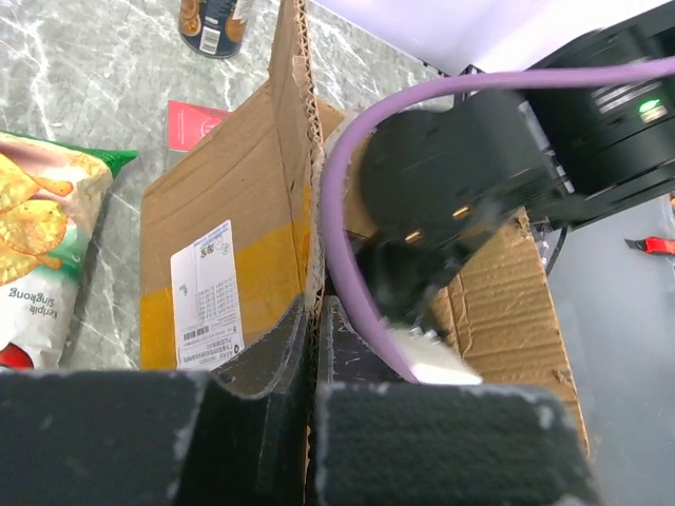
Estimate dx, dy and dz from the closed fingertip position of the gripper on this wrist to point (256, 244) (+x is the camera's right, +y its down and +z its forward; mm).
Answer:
(-32, -23, 48)

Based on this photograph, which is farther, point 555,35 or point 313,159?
point 555,35

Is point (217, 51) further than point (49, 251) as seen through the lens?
Yes

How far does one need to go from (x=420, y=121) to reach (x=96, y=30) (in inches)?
17.19

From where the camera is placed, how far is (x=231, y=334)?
0.20 metres

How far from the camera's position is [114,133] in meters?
0.41

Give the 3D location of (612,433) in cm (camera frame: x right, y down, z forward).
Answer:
(38.5, 24.8, 56.8)

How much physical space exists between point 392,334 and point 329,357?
15.1 cm

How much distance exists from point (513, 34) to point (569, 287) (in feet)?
1.32

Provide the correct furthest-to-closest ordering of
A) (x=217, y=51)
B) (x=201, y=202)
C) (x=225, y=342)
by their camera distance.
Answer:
(x=217, y=51) → (x=201, y=202) → (x=225, y=342)

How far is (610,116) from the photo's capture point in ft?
0.61

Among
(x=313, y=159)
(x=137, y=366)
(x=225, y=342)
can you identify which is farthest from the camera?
(x=137, y=366)

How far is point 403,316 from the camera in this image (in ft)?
0.81

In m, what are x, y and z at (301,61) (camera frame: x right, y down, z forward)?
(-0.013, -0.074, 0.158)

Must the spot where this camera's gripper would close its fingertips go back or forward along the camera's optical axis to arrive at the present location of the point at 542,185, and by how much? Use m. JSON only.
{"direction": "forward", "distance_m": 0.023}

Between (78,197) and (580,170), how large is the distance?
0.34m

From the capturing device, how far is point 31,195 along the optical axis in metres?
0.28

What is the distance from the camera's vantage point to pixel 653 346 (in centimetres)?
67.7

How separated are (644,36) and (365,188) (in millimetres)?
144

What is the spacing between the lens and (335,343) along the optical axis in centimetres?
9.7

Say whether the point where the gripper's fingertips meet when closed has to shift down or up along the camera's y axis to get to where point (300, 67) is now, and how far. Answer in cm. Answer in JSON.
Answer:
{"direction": "up", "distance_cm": 8.9}

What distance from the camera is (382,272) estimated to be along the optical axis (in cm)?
24.2

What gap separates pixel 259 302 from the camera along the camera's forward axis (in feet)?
0.62

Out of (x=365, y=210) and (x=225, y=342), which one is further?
(x=225, y=342)

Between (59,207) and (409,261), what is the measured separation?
25.4 cm

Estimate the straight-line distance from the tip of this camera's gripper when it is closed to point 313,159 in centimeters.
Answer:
5.1

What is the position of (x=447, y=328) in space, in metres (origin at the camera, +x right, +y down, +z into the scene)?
(0.084, 0.055, 0.310)
